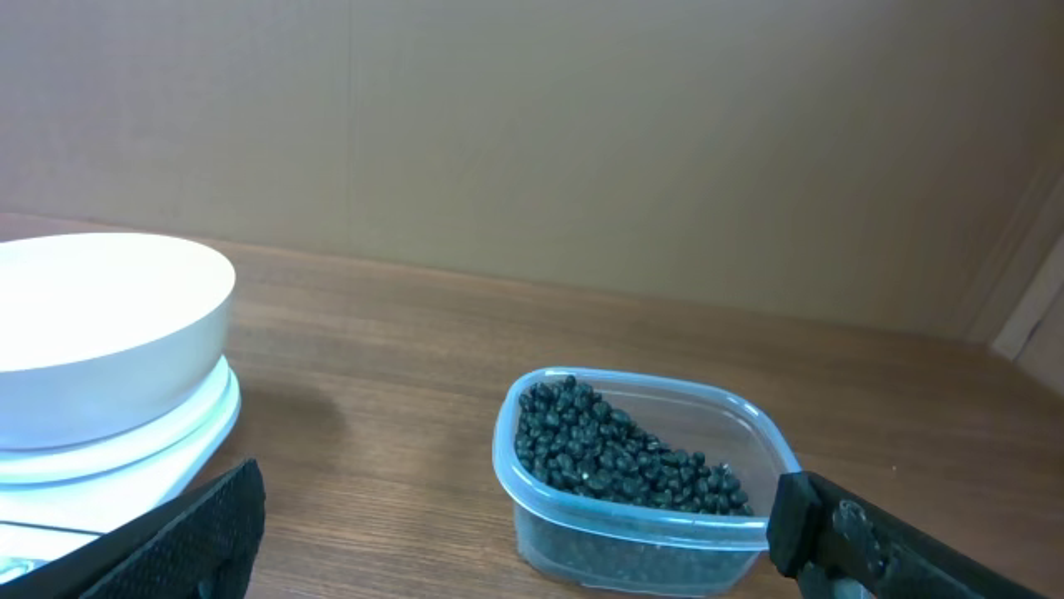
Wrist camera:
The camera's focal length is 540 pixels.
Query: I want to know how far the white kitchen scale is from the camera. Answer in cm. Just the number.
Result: 26.5
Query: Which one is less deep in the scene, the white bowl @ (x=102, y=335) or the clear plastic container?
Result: clear plastic container
